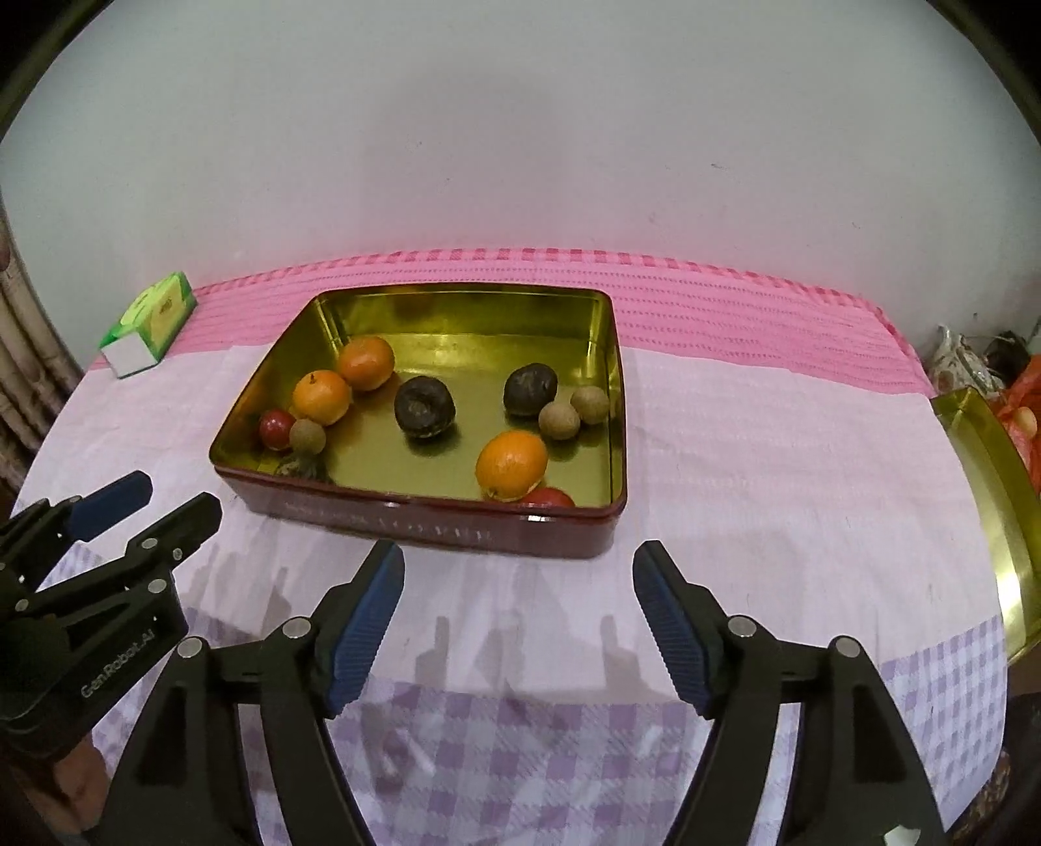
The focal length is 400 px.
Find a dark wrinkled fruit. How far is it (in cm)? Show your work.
Pixel: (424, 409)
Edges: (409, 379), (437, 435)
Size in pixels = sqrt((437 - 409)**2 + (435 - 379)**2) = 63 px
Real size ~ 3.9 cm
Distance = focal length * real size / size in pixels = 400 * 3.9 / 63 = 24.8 cm
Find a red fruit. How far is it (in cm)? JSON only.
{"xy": [276, 421], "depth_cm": 23.4}
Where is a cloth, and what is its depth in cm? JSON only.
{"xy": [518, 709], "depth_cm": 15.5}
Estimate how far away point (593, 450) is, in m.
0.244
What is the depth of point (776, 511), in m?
0.210
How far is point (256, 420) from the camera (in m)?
0.233
